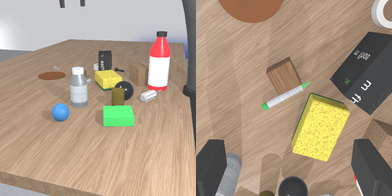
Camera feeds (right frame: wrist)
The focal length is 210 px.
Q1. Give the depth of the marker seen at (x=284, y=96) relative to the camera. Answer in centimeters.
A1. about 35.4 cm

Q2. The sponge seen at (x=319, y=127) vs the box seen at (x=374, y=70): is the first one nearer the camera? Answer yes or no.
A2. no

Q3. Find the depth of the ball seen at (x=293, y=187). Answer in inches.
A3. about 14.9 in

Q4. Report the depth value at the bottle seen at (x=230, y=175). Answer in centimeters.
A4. about 34.6 cm

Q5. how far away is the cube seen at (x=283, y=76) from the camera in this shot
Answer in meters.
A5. about 0.313 m

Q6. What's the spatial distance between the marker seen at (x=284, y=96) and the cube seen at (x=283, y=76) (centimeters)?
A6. about 5.0 cm

